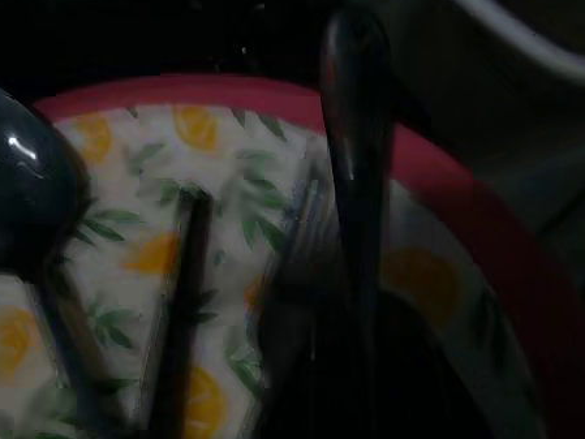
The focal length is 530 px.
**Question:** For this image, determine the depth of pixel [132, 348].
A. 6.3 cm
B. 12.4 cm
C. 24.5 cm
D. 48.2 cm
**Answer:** B.

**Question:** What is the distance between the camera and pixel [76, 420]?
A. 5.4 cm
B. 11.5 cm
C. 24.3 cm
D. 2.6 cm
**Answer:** B.

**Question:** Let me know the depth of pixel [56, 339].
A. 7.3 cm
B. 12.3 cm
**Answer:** B.

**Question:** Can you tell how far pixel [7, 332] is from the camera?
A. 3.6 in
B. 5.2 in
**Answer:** B.

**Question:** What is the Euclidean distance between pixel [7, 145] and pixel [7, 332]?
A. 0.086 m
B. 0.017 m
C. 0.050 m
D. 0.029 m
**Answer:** C.

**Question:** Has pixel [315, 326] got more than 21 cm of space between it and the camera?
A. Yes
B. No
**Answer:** B.

